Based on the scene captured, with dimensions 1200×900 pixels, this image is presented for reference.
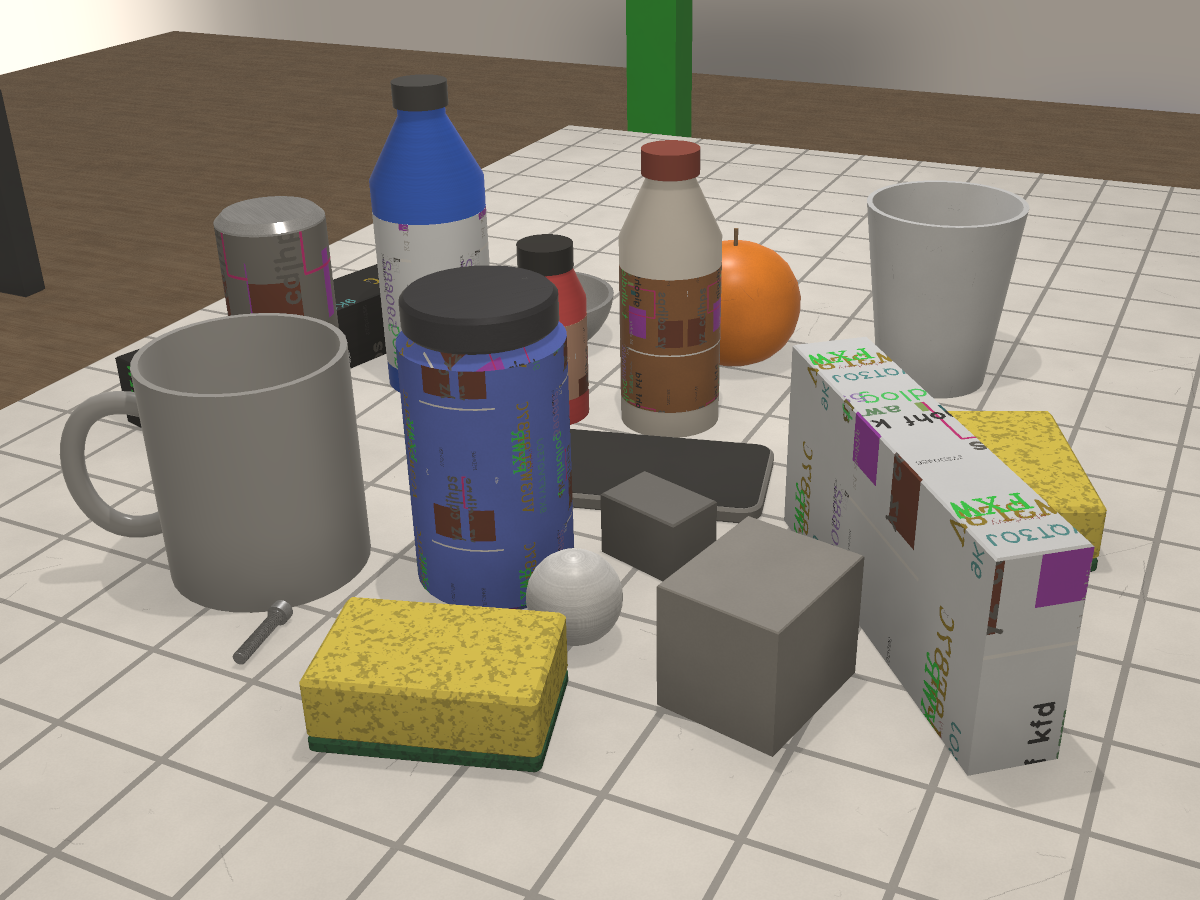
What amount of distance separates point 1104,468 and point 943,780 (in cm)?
26.6

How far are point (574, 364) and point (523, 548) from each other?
18.7 centimetres

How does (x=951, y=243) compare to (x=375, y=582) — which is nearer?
(x=375, y=582)

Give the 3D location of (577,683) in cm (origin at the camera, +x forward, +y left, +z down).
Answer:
(53.5, 0.9, 9.3)

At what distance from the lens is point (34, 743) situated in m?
0.509

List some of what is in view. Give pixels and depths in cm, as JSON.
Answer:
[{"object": "mug", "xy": [241, 459], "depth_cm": 55.0}, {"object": "bottle", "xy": [670, 298], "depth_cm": 68.7}]

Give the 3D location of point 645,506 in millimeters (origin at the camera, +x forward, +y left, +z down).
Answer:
(595, -20, 25)

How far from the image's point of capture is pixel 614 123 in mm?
4682

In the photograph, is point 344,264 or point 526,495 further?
point 344,264

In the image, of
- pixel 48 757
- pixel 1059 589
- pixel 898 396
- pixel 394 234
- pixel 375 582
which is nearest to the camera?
pixel 1059 589

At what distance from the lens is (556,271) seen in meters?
0.704

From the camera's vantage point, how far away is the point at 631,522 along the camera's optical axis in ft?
1.964

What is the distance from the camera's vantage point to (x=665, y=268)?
0.680m

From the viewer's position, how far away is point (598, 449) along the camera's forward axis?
69.6cm

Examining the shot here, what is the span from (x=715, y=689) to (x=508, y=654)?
0.254 feet

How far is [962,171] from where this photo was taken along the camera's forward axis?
3.807ft

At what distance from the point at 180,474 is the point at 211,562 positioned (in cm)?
4.2

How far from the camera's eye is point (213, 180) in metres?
4.154
